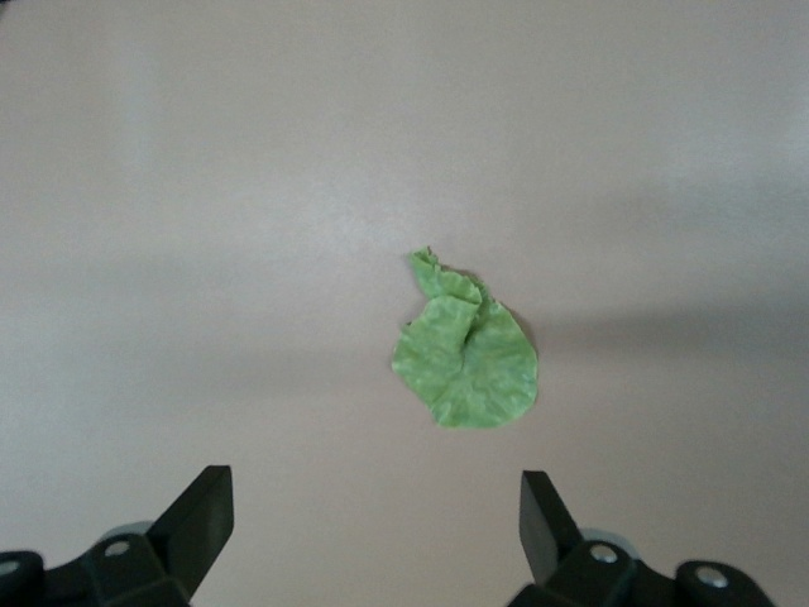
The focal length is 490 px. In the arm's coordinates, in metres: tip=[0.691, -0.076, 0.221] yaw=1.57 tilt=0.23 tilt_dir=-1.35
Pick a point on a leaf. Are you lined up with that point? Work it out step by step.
Leaf: pixel (468, 361)
Where the gripper would land: (458, 350)
Offset right in the picture ~ 0.007 m
Offset up in the picture ~ -0.009 m
Picture right, in the arm's axes = (cos(yaw), sin(yaw)) = (cos(1.57), sin(1.57)) = (0.001, 1.000)
Picture up, in the arm's axes = (-sin(yaw), cos(yaw)) = (-1.000, 0.001)
Move = offset right * picture right + offset up * picture up = 0.007 * (0.001, 1.000) + (-0.009) * (-1.000, 0.001) = (0.009, 0.007) m
Target = tip + move = (0.691, -0.076) + (0.009, 0.007) = (0.700, -0.069) m
Distance to move = sqrt(0.009**2 + 0.007**2) = 0.011 m
Lined up (within 0.02 m)? 0.011 < 0.02, so yes
